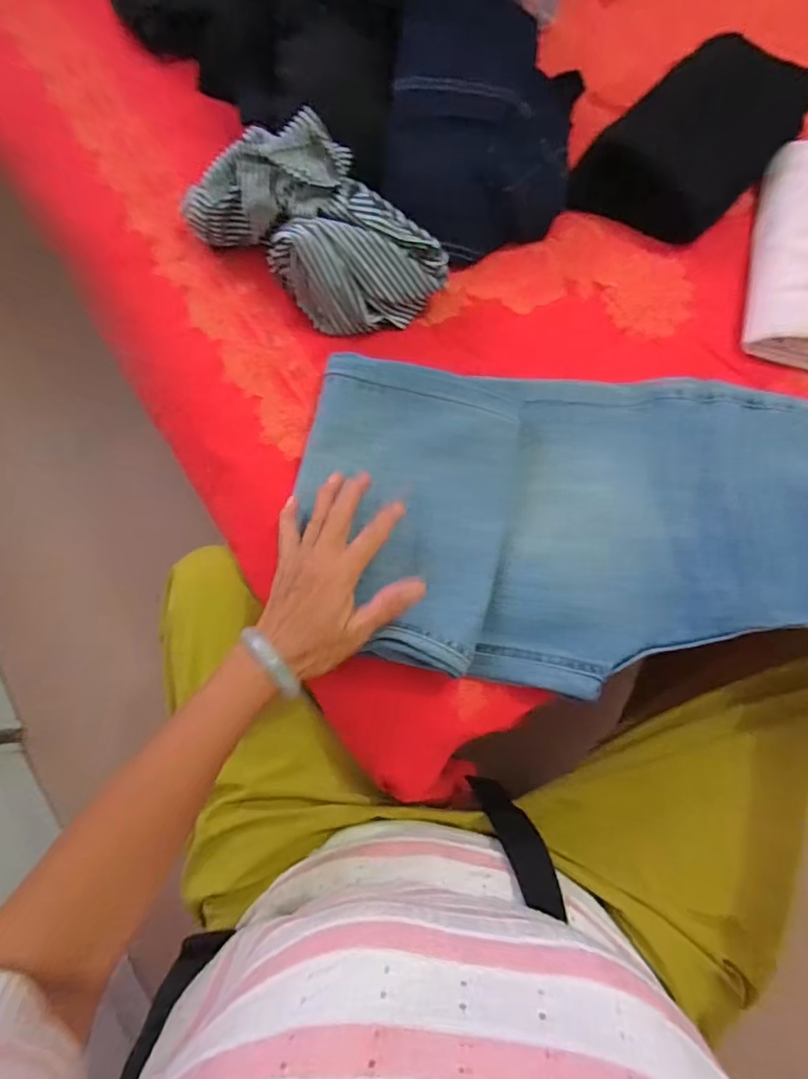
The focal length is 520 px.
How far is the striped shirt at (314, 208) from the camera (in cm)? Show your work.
Edges: (227, 147), (406, 326)
True size: about 25.0 cm
Size in pixels = sqrt((406 - 227)^2 + (326 - 147)^2) = 253 px
Depth = focal length * true size / size in pixels = 520 * 25.0 / 253 = 51.4 cm
